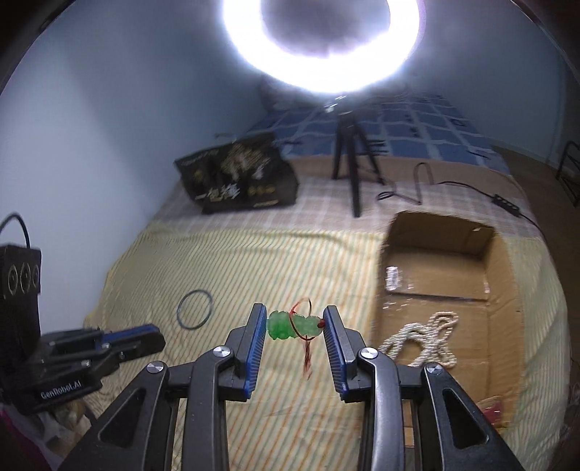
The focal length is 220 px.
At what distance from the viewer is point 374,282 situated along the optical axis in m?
0.279

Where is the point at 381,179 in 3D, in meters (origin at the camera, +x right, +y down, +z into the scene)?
(0.179, -0.145, 0.407)

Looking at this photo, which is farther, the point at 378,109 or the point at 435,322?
the point at 378,109

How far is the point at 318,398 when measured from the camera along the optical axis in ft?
0.675

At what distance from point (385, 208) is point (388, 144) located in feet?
1.017

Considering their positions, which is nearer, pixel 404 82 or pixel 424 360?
pixel 424 360

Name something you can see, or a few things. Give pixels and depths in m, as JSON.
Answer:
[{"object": "green pendant", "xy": [291, 324], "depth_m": 0.130}, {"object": "open box", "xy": [450, 275], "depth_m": 0.245}]

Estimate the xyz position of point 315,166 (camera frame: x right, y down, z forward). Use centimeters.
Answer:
(5.6, -20.2, 50.3)

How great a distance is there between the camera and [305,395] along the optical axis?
0.211m

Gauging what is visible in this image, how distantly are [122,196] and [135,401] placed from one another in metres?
0.599

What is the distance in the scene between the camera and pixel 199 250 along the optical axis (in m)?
0.405

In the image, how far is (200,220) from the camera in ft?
1.547

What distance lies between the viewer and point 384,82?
72.7 cm

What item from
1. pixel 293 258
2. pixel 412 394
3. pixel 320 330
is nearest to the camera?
pixel 412 394

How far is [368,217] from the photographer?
0.361 m

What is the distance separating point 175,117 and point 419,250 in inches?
29.64

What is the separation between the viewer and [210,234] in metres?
0.419

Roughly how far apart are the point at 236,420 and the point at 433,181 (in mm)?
531
